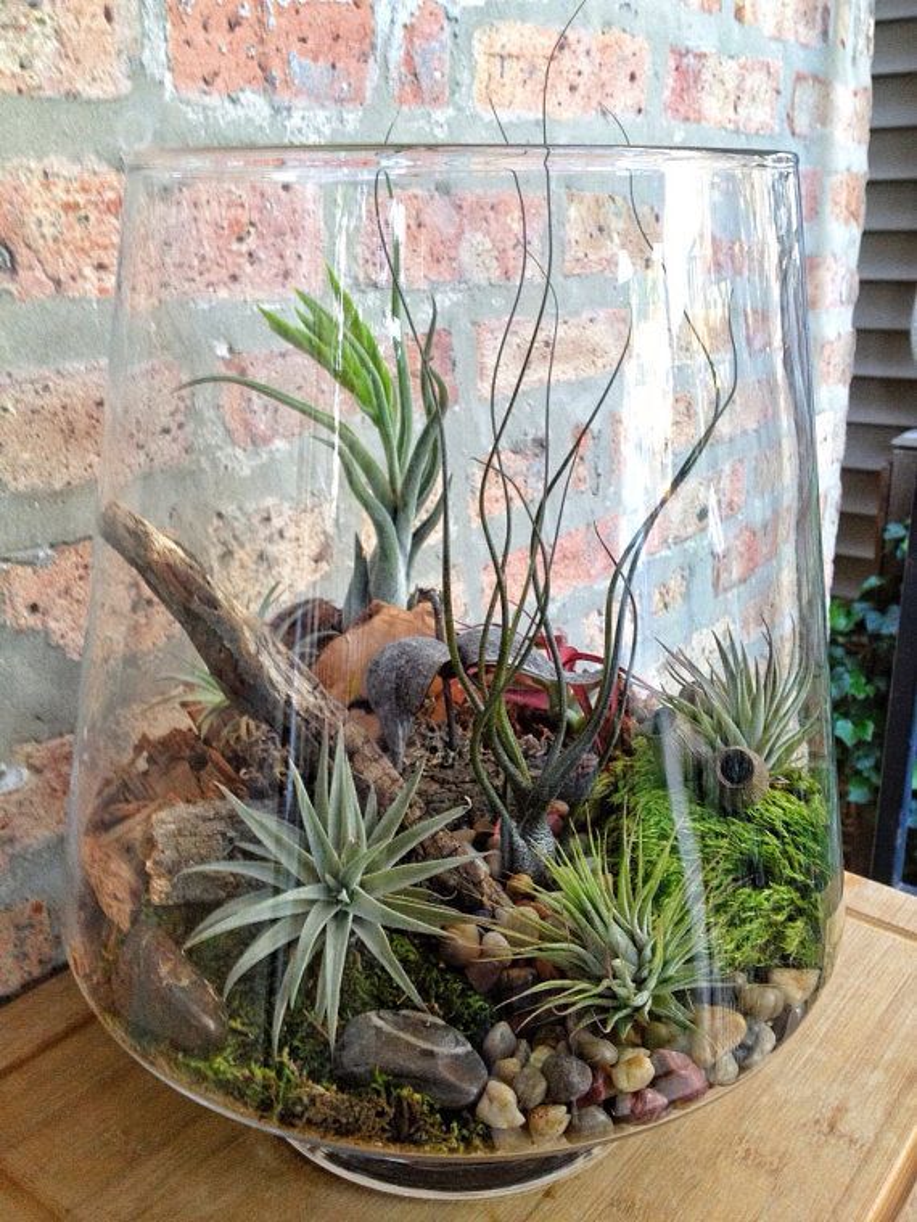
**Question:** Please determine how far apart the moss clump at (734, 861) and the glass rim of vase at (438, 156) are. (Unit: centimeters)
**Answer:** Approximately 26.0 centimeters

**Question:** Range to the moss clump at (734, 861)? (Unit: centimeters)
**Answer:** Approximately 62.6 centimeters

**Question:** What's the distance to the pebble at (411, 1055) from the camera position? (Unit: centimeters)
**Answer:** Approximately 58.7 centimeters

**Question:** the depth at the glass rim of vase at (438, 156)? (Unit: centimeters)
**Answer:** Approximately 57.3 centimeters

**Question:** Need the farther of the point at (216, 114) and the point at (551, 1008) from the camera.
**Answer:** The point at (216, 114)

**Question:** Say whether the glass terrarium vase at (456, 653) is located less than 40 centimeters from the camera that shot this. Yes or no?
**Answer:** No

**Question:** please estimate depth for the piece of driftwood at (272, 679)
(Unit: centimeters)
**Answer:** Approximately 60.9 centimeters

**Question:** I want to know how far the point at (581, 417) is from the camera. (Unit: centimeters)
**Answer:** Approximately 60.6 centimeters

